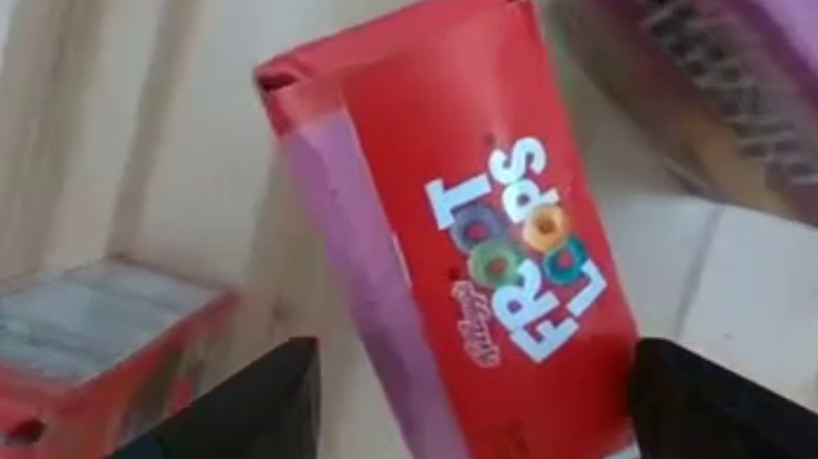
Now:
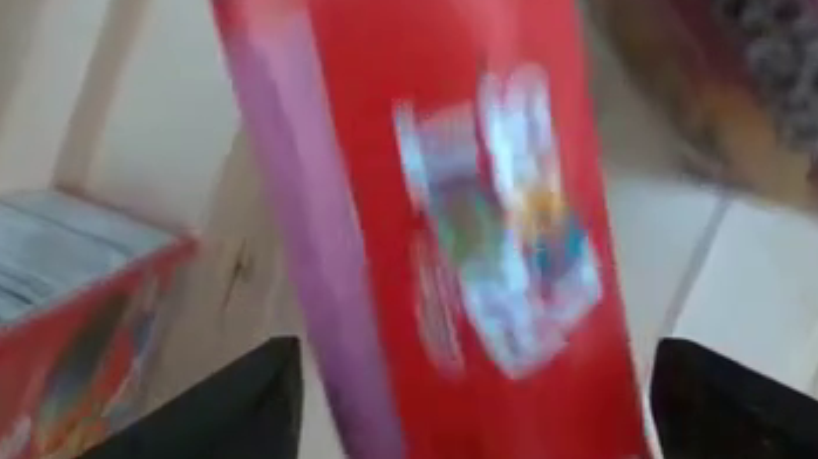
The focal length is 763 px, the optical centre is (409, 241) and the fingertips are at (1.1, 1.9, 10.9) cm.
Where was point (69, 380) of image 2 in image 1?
[139, 422]
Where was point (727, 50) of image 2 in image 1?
[681, 85]
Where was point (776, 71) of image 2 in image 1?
[721, 102]
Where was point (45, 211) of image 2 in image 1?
[106, 282]
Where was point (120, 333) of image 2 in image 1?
[180, 380]
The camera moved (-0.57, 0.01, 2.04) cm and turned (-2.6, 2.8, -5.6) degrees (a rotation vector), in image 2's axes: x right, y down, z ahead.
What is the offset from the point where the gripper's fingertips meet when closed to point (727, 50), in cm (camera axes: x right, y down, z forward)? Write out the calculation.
Same point in image 1: (681, 85)
Lens distortion: small
With the camera's turn undone = (681, 85) rotated by (2.6, -2.8, 5.6) degrees = (657, 77)
Disparity in x = 657 - 727 = -70 px
Pixels from centre = 657 - 409 = 248 px
Depth = (focal length * move right - pixels from centre * move ahead) / disparity = (763 * (-0.57) - 248 * 2.04) / (-70) = (-434.91 - 505.92) / (-70) = -940.83 / (-70) = 13.4 cm
Right of the camera = (x - centre x) * depth / focal length = (727 - 409) * 13.4 / 763 = 5.6 cm
Down from the camera = (y - centre y) * depth / focal length = (50 - 241) * 13.4 / 763 = -3.4 cm
From the fingertips = (right, down, depth) - fingertips = (5.6, -3.4, 13.4) - (1.1, 1.9, 10.9) = (4.5, -5.3, 2.5) cm
Between the fingers? no
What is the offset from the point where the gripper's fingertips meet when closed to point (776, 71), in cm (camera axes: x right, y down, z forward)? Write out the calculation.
Same point in image 1: (721, 102)
Lens distortion: small
With the camera's turn undone = (721, 102) rotated by (2.6, -2.8, 5.6) degrees = (694, 98)
Disparity in x = 694 - 776 = -82 px
Pixels from centre = 694 - 409 = 285 px
Depth = (focal length * move right - pixels from centre * move ahead) / disparity = (763 * (-0.57) - 285 * 2.04) / (-82) = (-434.91 - 581.4) / (-82) = -1016.31 / (-82) = 12.4 cm
Right of the camera = (x - centre x) * depth / focal length = (776 - 409) * 12.4 / 763 = 6.0 cm
Down from the camera = (y - centre y) * depth / focal length = (71 - 241) * 12.4 / 763 = -2.8 cm
From the fingertips = (right, down, depth) - fingertips = (6.0, -2.8, 12.4) - (1.1, 1.9, 10.9) = (4.9, -4.7, 1.5) cm
Between the fingers? no
